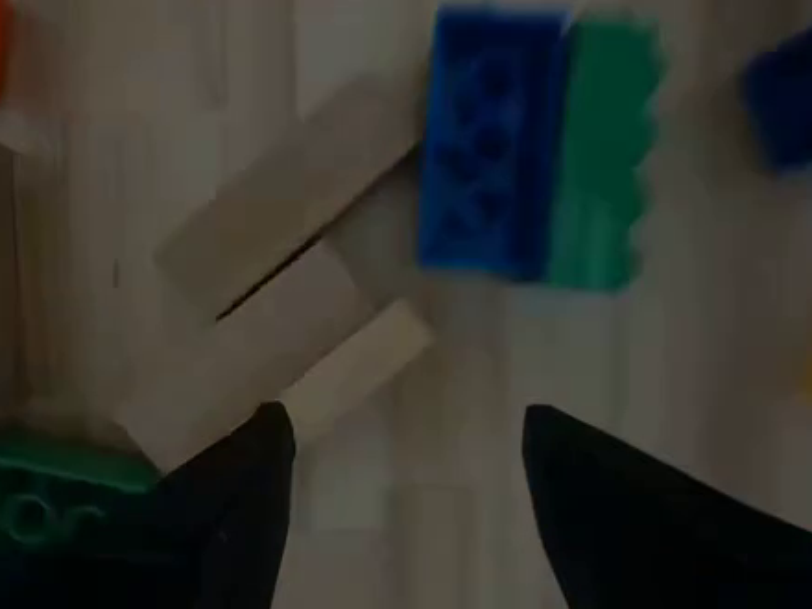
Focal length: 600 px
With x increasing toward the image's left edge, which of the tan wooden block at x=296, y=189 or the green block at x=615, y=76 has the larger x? the tan wooden block
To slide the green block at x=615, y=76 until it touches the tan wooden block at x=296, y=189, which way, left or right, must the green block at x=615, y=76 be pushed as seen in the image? left
